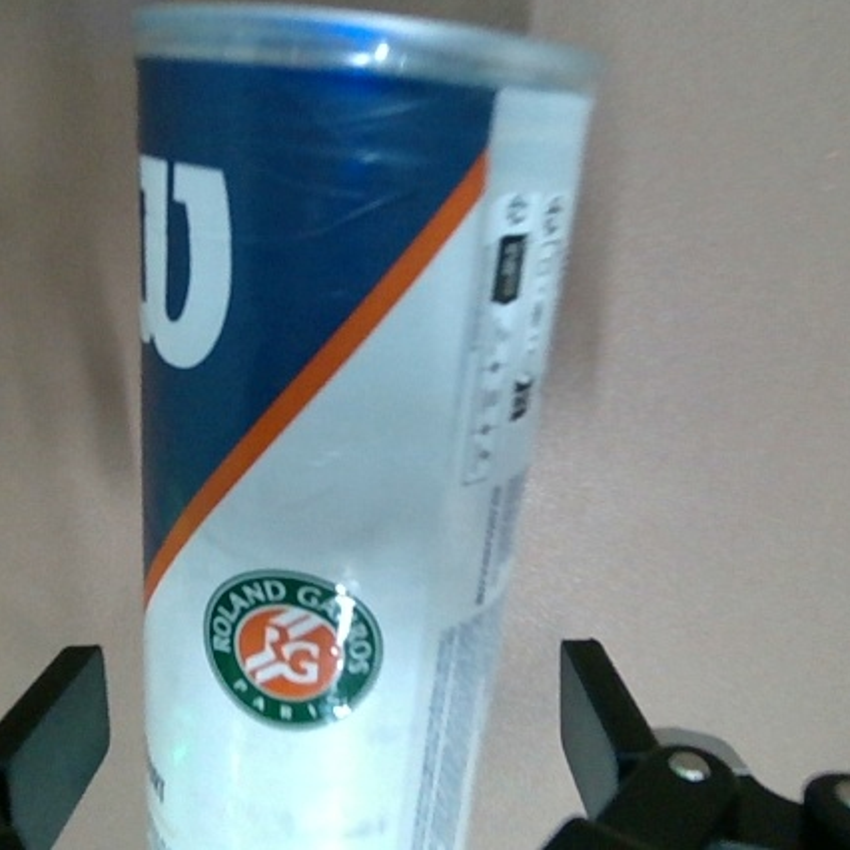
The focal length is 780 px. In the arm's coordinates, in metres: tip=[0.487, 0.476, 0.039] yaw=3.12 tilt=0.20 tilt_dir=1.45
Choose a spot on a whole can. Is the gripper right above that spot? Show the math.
Whole can: at (362, 176)
Spot straight below the gripper: (334, 655)
Error right in the image: about 0.009 m
Error up in the image: about 0.100 m
Image right, in the arm's axes = (cos(yaw), sin(yaw)) = (cos(3.12), sin(3.12)) = (-1.000, 0.022)
Image up, in the arm's axes = (-sin(yaw), cos(yaw)) = (-0.022, -1.000)
Move = error right * image right + error up * image up = 0.009 * (-1.000, 0.022) + 0.100 * (-0.022, -1.000) = (-0.011, -0.100) m
Goal = tip + move = (0.487, 0.476) + (-0.011, -0.100) = (0.476, 0.376) m
Length of the move = sqrt((-0.011)^2 + (-0.100)^2) = 0.101 m
Lined up (within 0.02 m)? 0.101 >= 0.02, so no
